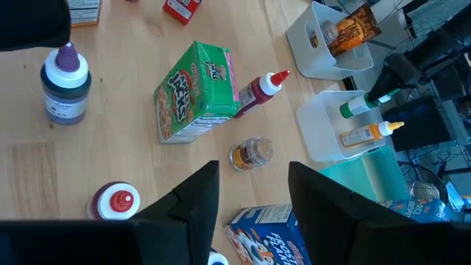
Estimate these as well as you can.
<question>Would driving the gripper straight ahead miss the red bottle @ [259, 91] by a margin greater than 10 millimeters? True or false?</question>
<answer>true</answer>
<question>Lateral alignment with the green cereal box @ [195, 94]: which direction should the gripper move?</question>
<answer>left</answer>
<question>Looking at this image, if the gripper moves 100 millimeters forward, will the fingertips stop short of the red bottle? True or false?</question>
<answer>true</answer>
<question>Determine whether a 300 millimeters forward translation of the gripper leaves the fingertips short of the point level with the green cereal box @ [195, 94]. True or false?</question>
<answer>false</answer>
